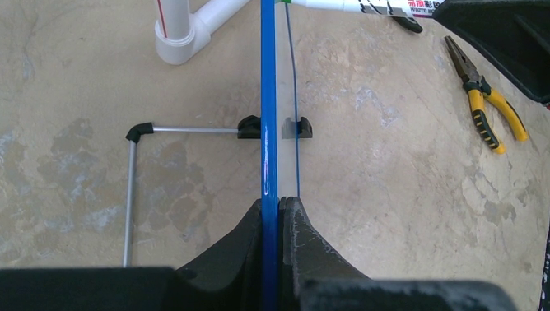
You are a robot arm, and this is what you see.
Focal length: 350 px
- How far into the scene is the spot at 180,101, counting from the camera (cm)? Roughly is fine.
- approximately 35 cm
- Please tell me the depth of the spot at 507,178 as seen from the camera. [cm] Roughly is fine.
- approximately 41 cm
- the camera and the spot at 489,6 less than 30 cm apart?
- yes
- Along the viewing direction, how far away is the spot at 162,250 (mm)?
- approximately 314 mm
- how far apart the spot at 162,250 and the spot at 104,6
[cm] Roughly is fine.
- approximately 24 cm
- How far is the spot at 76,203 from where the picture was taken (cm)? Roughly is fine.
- approximately 31 cm
